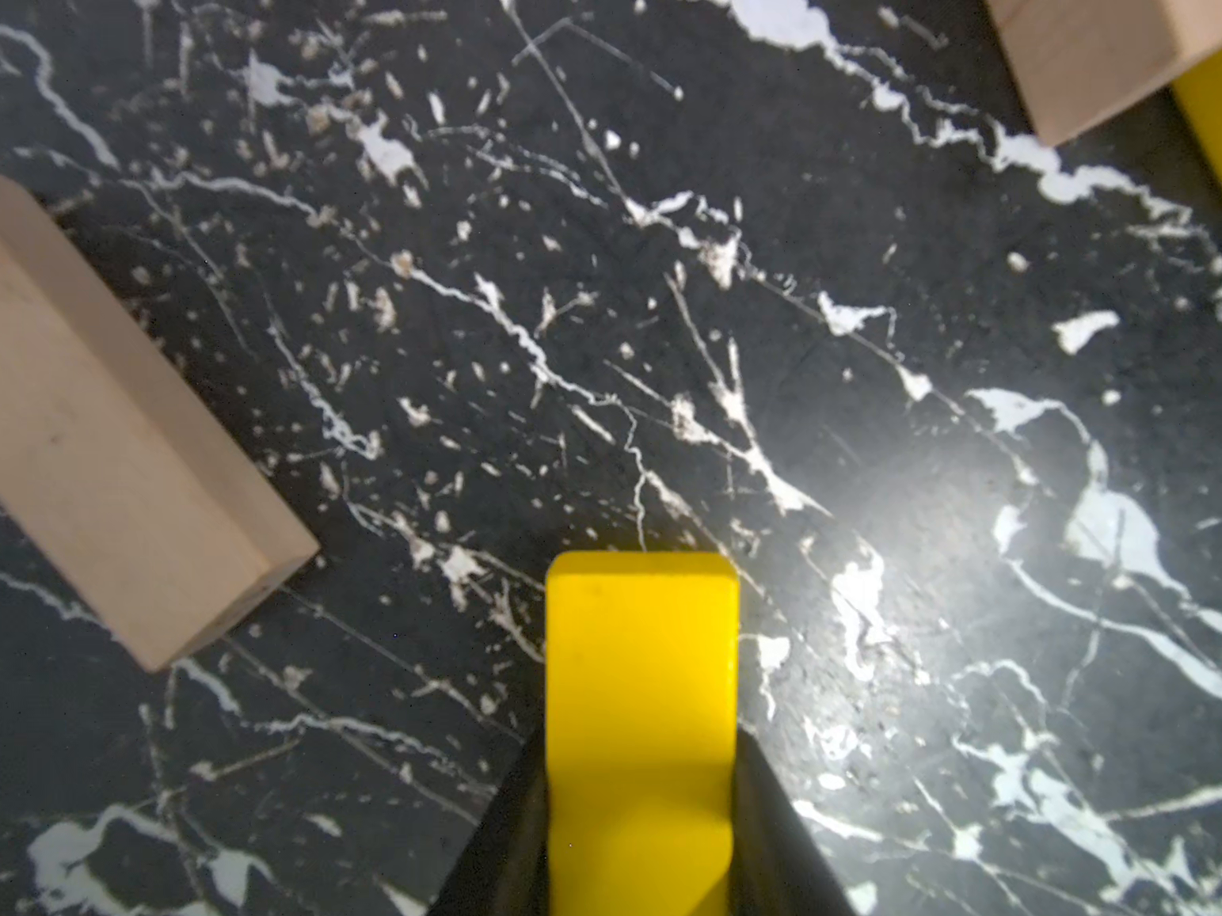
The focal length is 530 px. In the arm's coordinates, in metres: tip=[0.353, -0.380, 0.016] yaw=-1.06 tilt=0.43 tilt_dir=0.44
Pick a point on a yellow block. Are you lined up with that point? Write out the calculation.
Yellow block: at (642, 697)
Spot straight below the gripper: (645, 761)
Gap right in the image ≈ -0.001 m
Gap up in the image ≈ 0.019 m
Image right, in the arm's axes = (cos(yaw), sin(yaw)) = (cos(-1.06), sin(-1.06)) = (0.489, -0.872)
Image up, in the arm's axes = (-sin(yaw), cos(yaw)) = (0.872, 0.489)
Move = gap right · image right + gap up · image up = -0.001 · (0.489, -0.872) + 0.019 · (0.872, 0.489) = (0.016, 0.010) m
New position = tip + move = (0.353, -0.380) + (0.016, 0.010) = (0.369, -0.370) m
Length of the move = √(0.016² + 0.010²) = 0.019 m
Lined up (within 0.02 m)? 0.019 < 0.02, so yes
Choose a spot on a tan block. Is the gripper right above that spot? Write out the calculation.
Tan block: at (81, 408)
Spot straight below the gripper: (645, 761)
Gap right in the image ≈ -0.082 m
Gap up in the image ≈ 0.058 m
Image right, in the arm's axes = (cos(yaw), sin(yaw)) = (cos(-1.06), sin(-1.06)) = (0.489, -0.872)
Image up, in the arm's axes = (-sin(yaw), cos(yaw)) = (0.872, 0.489)
Move = gap right · image right + gap up · image up = -0.082 · (0.489, -0.872) + 0.058 · (0.872, 0.489) = (0.010, 0.100) m
New position = tip + move = (0.353, -0.380) + (0.010, 0.100) = (0.363, -0.280) m
Length of the move = √(0.010² + 0.100²) = 0.100 m
Lined up (within 0.02 m)? 0.100 ≥ 0.02, so no
